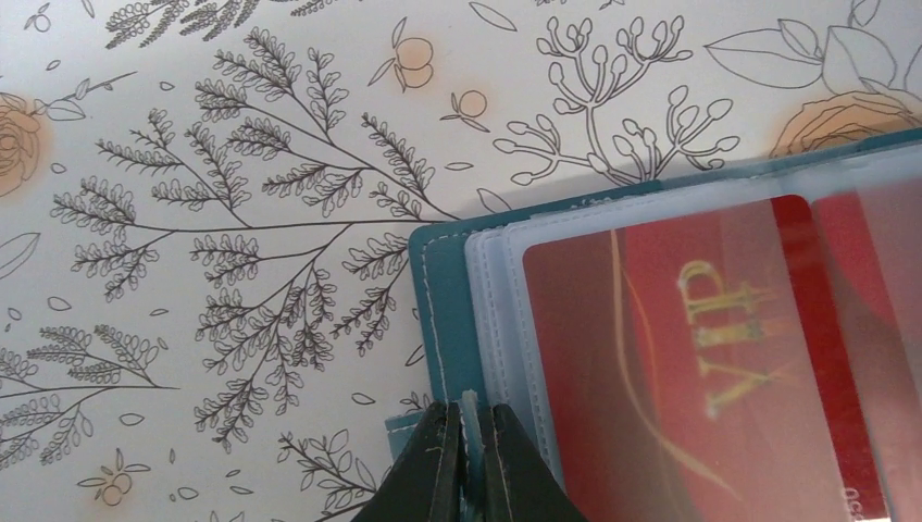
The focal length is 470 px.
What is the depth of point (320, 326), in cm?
11.4
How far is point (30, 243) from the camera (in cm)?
12.6
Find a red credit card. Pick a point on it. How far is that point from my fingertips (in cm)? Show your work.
Where the fingertips would meet: pixel (472, 429), depth: about 9.5 cm
Red credit card: pixel (709, 421), depth: about 8.8 cm
Ahead = object depth - fingertip depth = 8.8 - 9.5 = -0.7 cm
Right of the fingertips: about 4.5 cm
Down from the fingertips: about -0.4 cm
Straight-line distance = sqrt(ahead^2 + right^2 + down^2) = sqrt((-0.7)^2 + 4.5^2 + (-0.4)^2) = 4.6 cm
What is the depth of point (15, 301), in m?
0.12
